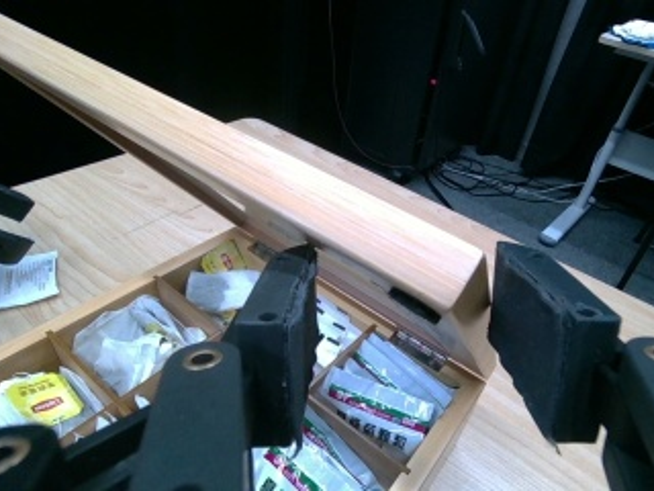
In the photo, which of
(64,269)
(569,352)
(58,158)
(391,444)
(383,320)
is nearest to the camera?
(569,352)

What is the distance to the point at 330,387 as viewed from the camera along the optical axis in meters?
0.26

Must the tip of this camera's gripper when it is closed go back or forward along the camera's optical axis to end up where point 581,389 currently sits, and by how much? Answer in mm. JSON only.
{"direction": "back", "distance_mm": 41}

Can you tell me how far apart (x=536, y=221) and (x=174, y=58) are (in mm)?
1499

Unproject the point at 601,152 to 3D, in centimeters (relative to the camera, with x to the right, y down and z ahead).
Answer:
(111.1, -37.6, 169.3)

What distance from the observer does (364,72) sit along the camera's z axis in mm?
1636

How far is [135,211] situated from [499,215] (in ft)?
5.42

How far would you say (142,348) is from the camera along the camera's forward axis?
275 mm

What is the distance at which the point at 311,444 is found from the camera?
9.47 inches

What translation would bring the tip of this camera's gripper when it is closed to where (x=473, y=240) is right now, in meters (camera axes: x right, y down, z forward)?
(0.155, -0.013, 0.404)

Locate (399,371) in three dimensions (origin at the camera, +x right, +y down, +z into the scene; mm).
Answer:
(45, 77, 269)

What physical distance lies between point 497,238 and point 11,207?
0.49 meters

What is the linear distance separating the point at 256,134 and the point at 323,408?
0.52 m

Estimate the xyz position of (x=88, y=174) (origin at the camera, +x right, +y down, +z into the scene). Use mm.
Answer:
(-280, -84, 553)

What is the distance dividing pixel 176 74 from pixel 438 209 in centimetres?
89.5

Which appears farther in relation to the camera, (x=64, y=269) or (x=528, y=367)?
(x=64, y=269)

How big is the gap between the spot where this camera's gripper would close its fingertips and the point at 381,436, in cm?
16.2

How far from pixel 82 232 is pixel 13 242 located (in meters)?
0.12

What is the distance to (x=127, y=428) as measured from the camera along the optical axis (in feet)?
0.21

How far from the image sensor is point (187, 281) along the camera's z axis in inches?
13.10

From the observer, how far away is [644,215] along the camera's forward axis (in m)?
1.89

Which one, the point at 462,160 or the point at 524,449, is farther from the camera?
the point at 462,160

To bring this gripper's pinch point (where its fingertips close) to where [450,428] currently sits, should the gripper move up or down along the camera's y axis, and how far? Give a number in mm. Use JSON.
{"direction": "down", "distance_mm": 93}

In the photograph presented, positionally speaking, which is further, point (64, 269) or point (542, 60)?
point (542, 60)

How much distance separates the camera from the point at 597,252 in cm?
168.5

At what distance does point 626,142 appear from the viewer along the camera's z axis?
1676mm

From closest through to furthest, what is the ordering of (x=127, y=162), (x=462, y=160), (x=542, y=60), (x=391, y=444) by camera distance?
(x=391, y=444), (x=127, y=162), (x=542, y=60), (x=462, y=160)
